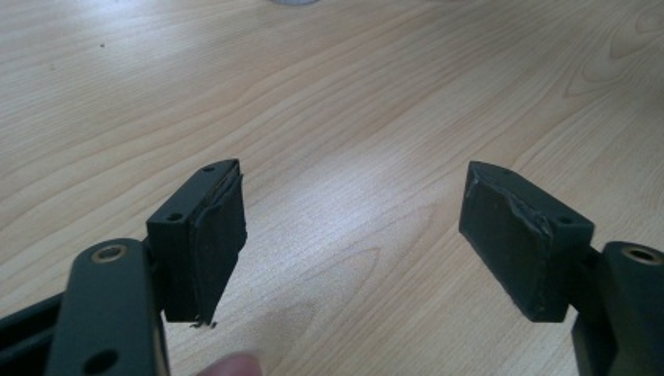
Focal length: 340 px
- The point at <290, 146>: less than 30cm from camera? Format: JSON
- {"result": true}
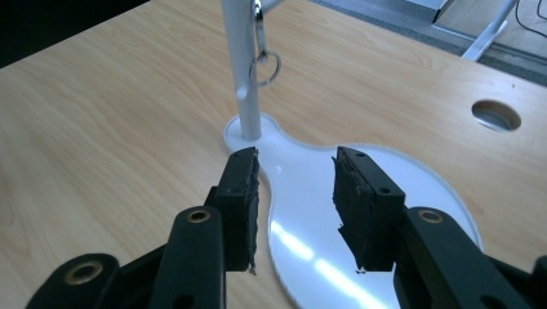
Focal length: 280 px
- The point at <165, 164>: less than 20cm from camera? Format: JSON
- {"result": false}
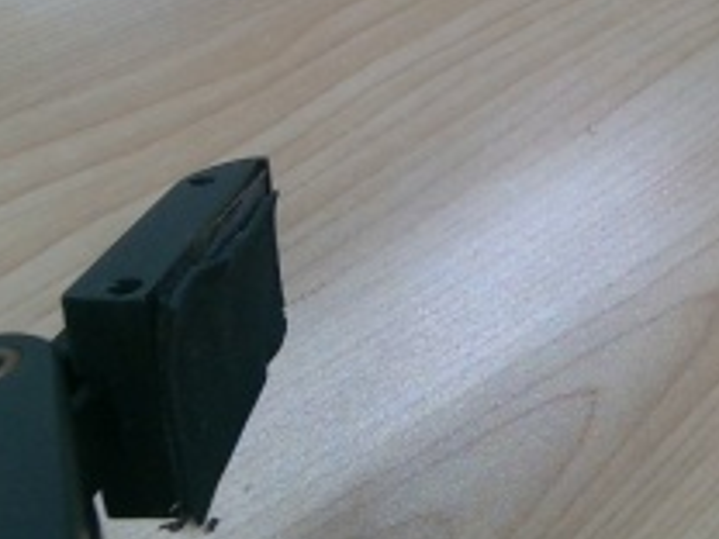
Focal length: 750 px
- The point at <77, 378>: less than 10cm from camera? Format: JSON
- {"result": true}
